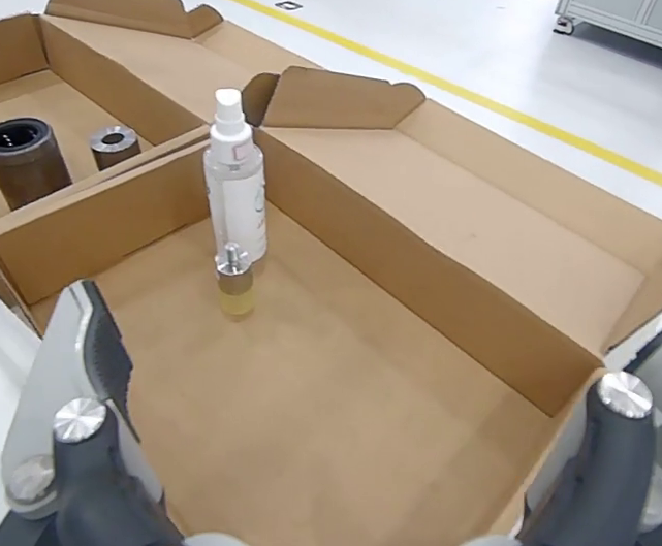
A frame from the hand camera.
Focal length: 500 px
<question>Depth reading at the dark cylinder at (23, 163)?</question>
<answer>0.382 meters</answer>
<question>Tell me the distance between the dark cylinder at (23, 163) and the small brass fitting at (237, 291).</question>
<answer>0.192 meters</answer>
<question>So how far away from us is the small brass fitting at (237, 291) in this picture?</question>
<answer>0.357 meters</answer>
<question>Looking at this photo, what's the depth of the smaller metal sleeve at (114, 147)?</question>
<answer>0.417 meters</answer>
